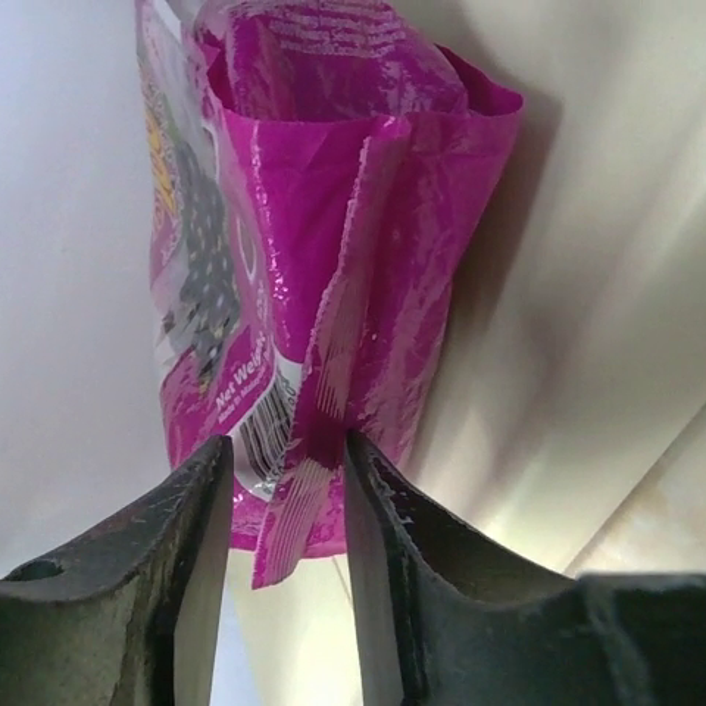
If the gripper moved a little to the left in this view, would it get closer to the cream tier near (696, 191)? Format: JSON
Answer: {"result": "no"}
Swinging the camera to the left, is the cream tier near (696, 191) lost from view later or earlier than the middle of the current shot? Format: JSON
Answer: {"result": "earlier"}
